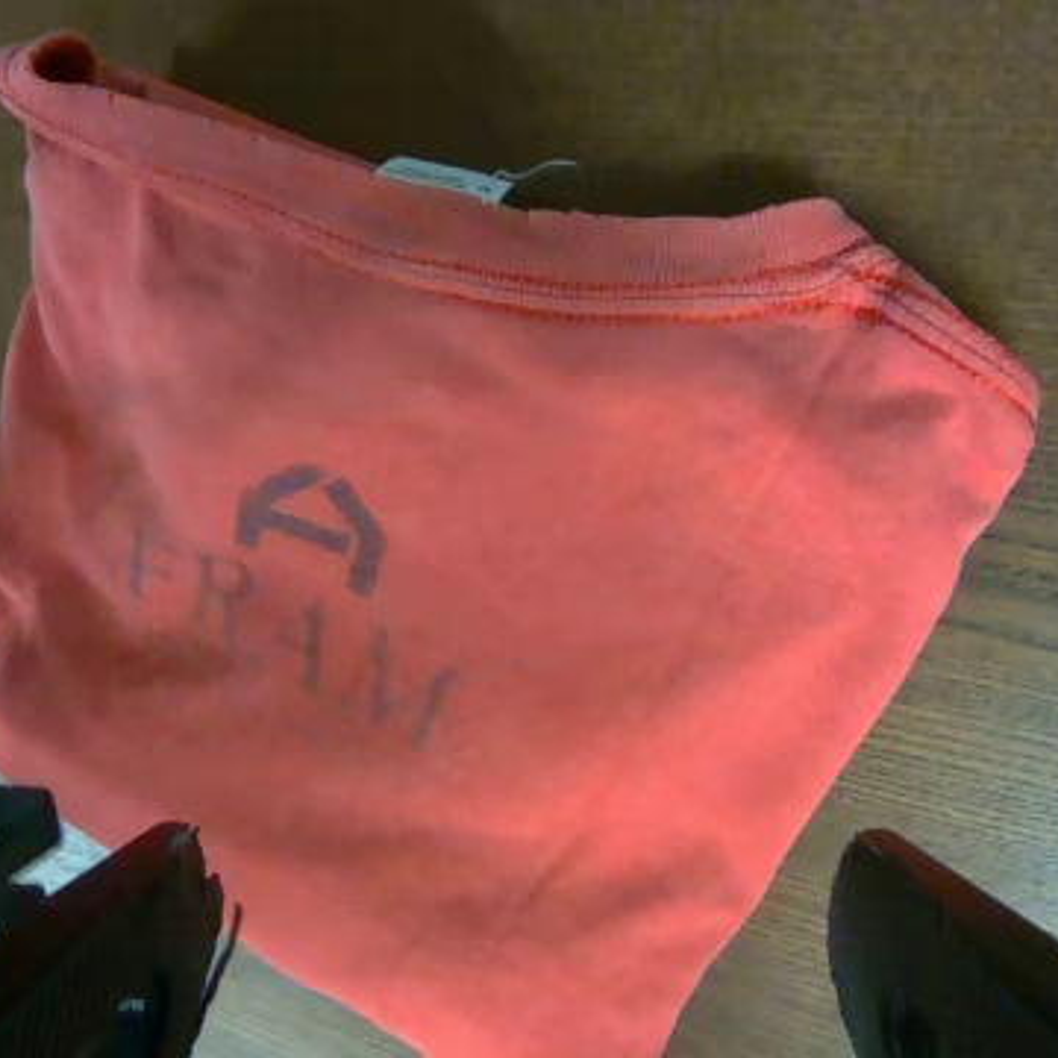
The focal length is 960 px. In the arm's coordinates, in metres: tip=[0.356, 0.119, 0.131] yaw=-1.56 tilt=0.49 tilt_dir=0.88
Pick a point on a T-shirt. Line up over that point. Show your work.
T-shirt: at (486, 495)
Spot straight below the gripper: (731, 630)
Gap right in the picture ≈ -0.056 m
Gap up in the picture ≈ 0.027 m
Picture right, in the arm's axes = (cos(yaw), sin(yaw)) = (cos(-1.56), sin(-1.56)) = (0.011, -1.000)
Picture up, in the arm's axes = (-sin(yaw), cos(yaw)) = (1.000, 0.011)
Move = gap right × picture right + gap up × picture up = -0.056 × (0.011, -1.000) + 0.027 × (1.000, 0.011) = (0.026, 0.056) m
Target = tip + move = (0.356, 0.119) + (0.026, 0.056) = (0.382, 0.175) m
Distance to move = √(0.026² + 0.056²) = 0.062 m
Lined up to begin with (within 0.02 m)? 0.062 ≥ 0.02, so no
